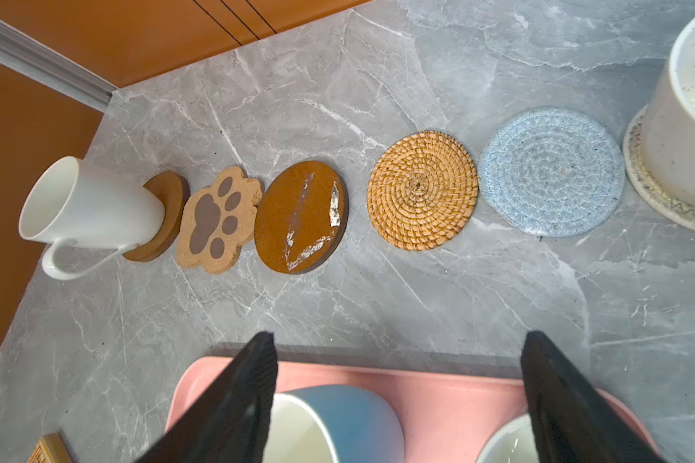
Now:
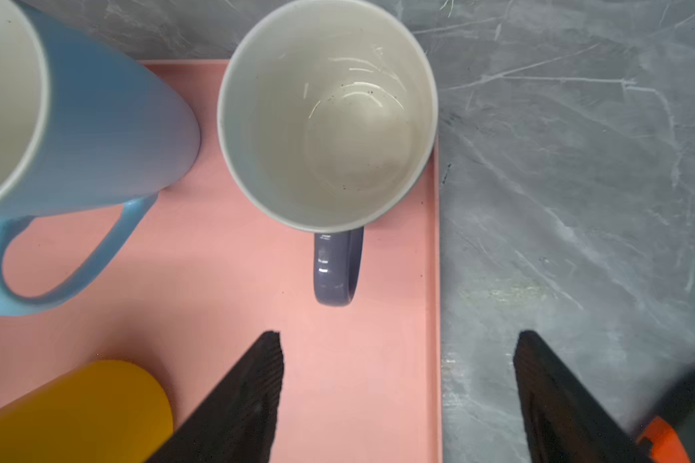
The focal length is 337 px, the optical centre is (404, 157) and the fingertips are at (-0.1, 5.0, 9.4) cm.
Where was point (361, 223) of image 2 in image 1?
out of view
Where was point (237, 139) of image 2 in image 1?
out of view
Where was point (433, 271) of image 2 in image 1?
out of view
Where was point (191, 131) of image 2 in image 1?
[397, 431]
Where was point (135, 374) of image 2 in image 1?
out of view
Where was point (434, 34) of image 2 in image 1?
[630, 346]
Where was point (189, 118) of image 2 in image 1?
[393, 419]
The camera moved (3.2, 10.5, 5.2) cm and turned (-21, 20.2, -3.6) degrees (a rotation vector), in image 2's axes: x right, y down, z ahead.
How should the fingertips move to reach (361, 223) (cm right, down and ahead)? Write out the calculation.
Match in image 1: out of view, so can't triangulate
Depth ≈ 12.5 cm
Right of the camera = (x - centre x) · depth / focal length = (361 - 404) · 12.5 / 337 = -1.6 cm
Down from the camera = (y - centre y) · depth / focal length = (223 - 157) · 12.5 / 337 = 2.4 cm
From the fingertips = (right, down, depth) - fingertips = (-1.6, 2.4, 12.5) - (-0.1, 5.0, 9.4) = (-1.5, -2.6, 3.1) cm
Would closing now pinch that exact spot? no
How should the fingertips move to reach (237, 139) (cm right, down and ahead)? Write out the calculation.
Match in image 1: out of view, so can't triangulate
Depth ≈ 13.5 cm
Right of the camera = (x - centre x) · depth / focal length = (237 - 404) · 13.5 / 337 = -6.7 cm
Down from the camera = (y - centre y) · depth / focal length = (139 - 157) · 13.5 / 337 = -0.7 cm
From the fingertips = (right, down, depth) - fingertips = (-6.7, -0.7, 13.5) - (-0.1, 5.0, 9.4) = (-6.6, -5.7, 4.1) cm
Would closing now pinch that exact spot? no
